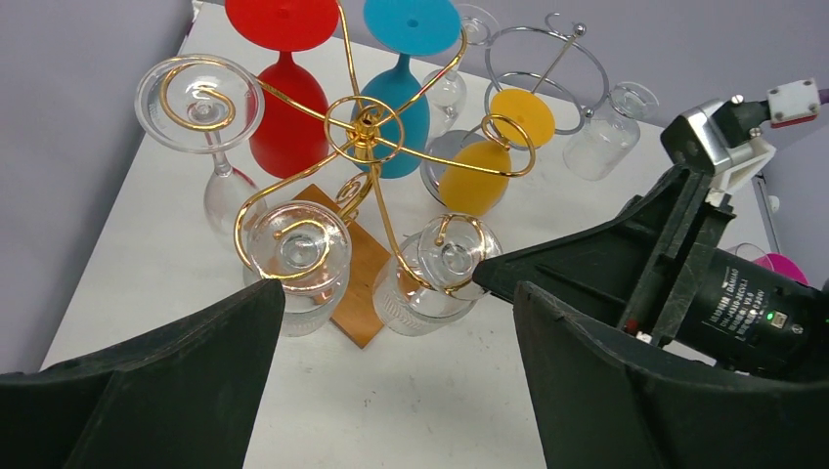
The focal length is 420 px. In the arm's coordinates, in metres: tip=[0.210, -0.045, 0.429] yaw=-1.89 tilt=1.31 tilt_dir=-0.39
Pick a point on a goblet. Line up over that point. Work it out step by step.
Goblet: pixel (199, 98)
Where the gripper would land: (324, 387)
Offset right in the picture ≈ -0.107 m
Offset up in the picture ≈ 0.134 m
Picture right, in the arm's axes = (cos(yaw), sin(yaw)) = (cos(-1.89), sin(-1.89)) = (-0.314, -0.949)
Picture up, in the arm's axes = (-sin(yaw), cos(yaw)) = (0.949, -0.314)
Move = offset right · picture right + offset up · picture up = -0.107 · (-0.314, -0.949) + 0.134 · (0.949, -0.314) = (0.161, 0.059) m
Goal = tip + move = (0.210, -0.045) + (0.161, 0.059) = (0.371, 0.014) m
Distance to move = √(0.161² + 0.059²) = 0.171 m
Already lined up (within 0.02 m)? 0.171 ≥ 0.02, so no
